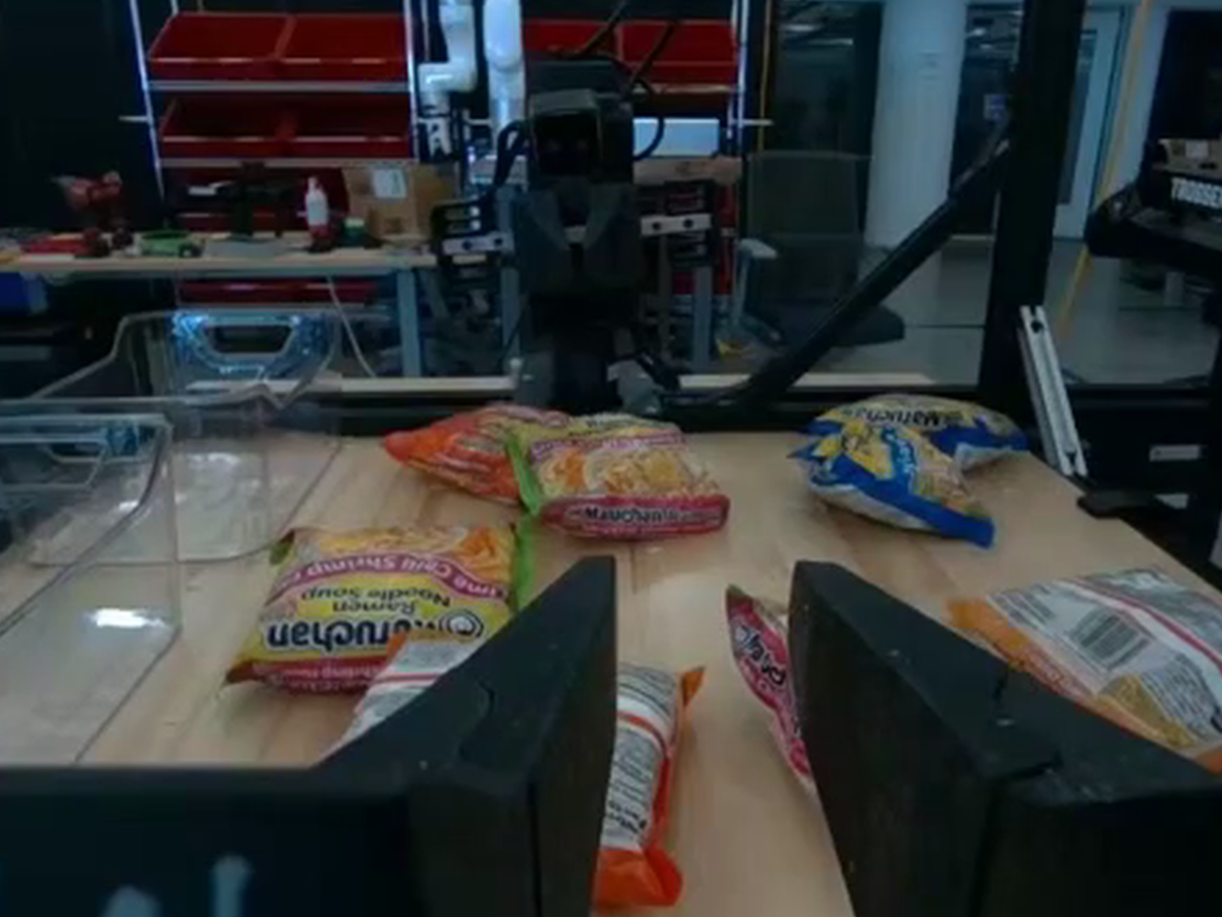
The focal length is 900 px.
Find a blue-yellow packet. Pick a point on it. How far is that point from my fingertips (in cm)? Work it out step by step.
Where the fingertips would meet: at (719, 605), depth ≈ 11.0 cm
Blue-yellow packet: at (881, 471), depth ≈ 57.3 cm
Forward = object depth − fingertip depth = 57.3 − 11.0 = 46.3 cm
Right of the fingertips ≈ 14.6 cm
Down from the fingertips ≈ -0.4 cm
Distance = √(forward² + right² + down²) = √(46.3² + 14.6² + (-0.4)²) = 48.5 cm
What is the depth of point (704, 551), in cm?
55.4
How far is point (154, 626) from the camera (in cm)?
46.7
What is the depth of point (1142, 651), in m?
0.385
